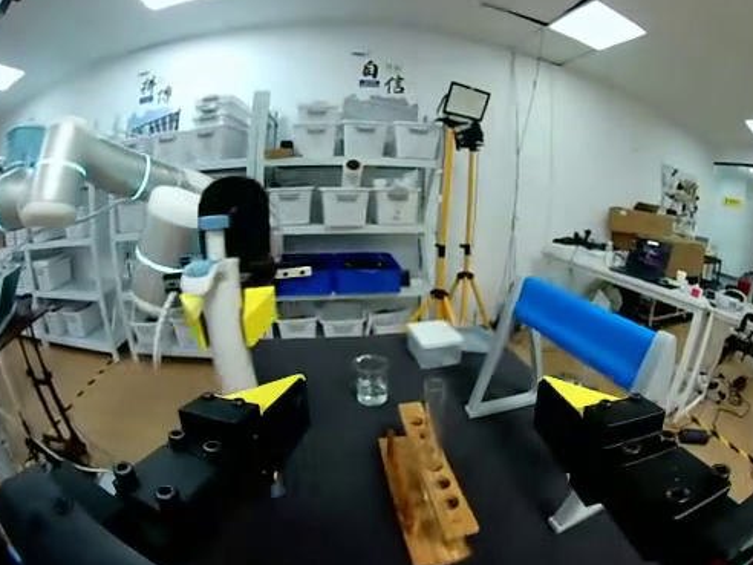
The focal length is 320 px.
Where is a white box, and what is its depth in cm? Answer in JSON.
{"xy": [345, 204], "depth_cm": 180.9}
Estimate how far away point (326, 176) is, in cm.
218.7
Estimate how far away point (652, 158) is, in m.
3.16
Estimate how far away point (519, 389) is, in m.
0.63
